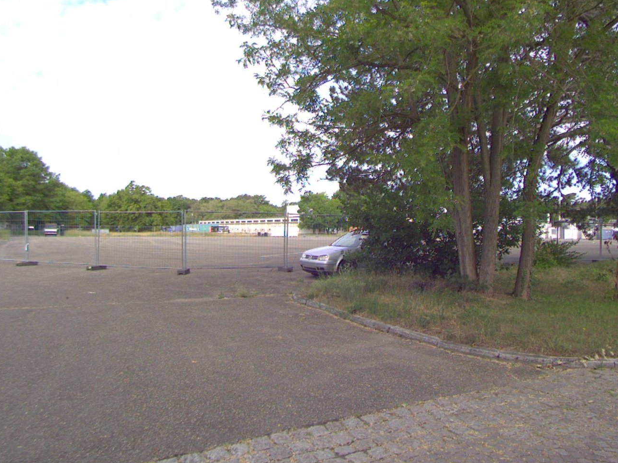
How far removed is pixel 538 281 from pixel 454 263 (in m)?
2.99

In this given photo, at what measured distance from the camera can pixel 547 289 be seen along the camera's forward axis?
10.1 m

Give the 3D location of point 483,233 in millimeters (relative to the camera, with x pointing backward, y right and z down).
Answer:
(-9320, 3425, 32)

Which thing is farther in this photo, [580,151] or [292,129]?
[292,129]

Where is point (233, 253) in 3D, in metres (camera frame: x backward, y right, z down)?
(-22.59, -3.67, 1.02)

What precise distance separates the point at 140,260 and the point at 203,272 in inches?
206

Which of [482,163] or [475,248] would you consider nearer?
[482,163]

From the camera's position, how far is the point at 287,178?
11.9 m

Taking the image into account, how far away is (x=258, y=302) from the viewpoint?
919 cm

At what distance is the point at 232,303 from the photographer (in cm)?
907

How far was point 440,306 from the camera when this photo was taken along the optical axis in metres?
7.68

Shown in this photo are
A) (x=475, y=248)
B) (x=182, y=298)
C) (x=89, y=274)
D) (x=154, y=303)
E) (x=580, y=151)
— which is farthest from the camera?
(x=89, y=274)

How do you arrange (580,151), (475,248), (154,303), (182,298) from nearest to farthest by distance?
(580,151), (154,303), (182,298), (475,248)

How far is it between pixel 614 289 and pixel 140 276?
444 inches

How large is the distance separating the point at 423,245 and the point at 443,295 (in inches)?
90.2

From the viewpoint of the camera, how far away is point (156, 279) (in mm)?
12453

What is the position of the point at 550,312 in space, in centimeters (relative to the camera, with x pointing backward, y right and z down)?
(-744, 375, 122)

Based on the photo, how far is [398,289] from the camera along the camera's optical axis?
9.47 meters

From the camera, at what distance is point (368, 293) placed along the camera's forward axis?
892cm

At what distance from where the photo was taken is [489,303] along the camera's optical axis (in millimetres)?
8359

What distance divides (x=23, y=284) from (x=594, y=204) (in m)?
21.5

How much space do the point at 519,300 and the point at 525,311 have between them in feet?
4.65

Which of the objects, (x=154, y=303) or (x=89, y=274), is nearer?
(x=154, y=303)
